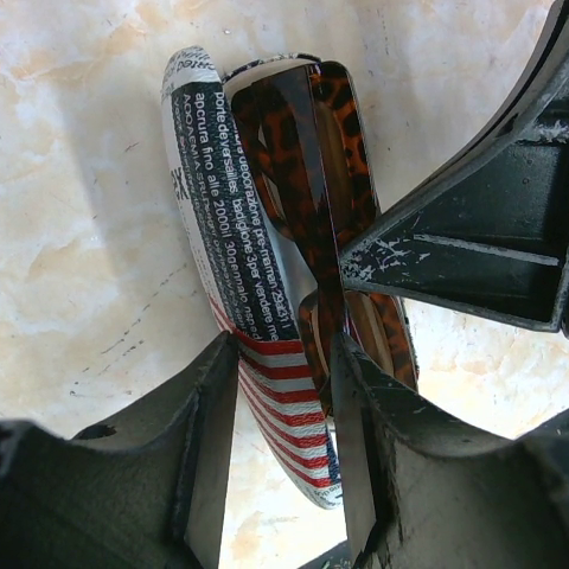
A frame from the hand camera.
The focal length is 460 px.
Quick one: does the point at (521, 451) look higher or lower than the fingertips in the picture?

lower

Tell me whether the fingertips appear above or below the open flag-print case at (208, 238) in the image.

below

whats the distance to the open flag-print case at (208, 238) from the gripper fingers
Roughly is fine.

0.04 meters

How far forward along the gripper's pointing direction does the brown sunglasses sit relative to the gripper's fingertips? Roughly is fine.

0.05 meters

